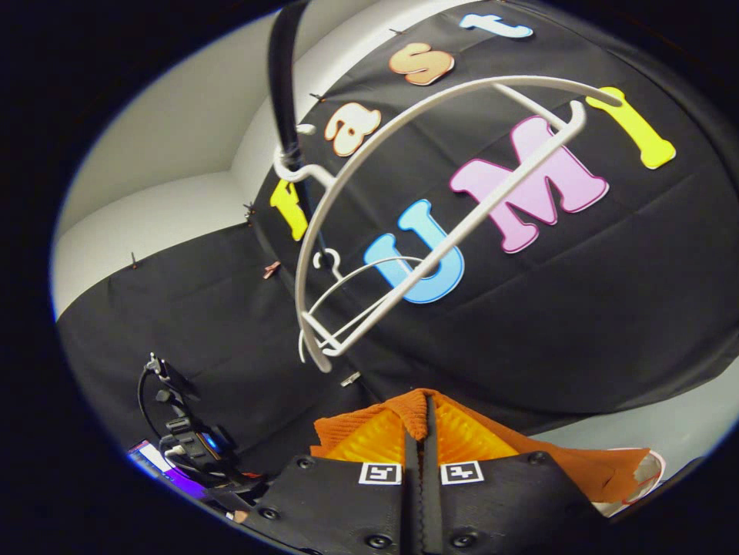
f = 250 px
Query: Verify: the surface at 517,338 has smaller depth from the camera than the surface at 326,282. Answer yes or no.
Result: yes
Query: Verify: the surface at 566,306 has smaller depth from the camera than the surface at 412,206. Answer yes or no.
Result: yes
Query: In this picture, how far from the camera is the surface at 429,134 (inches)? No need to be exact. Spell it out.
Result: twenty-four inches
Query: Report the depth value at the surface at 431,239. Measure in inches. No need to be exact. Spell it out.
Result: twenty-eight inches
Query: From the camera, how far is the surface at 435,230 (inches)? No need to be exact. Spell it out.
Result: twenty-eight inches
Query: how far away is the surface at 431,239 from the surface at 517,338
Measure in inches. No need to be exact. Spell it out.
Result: eighteen inches
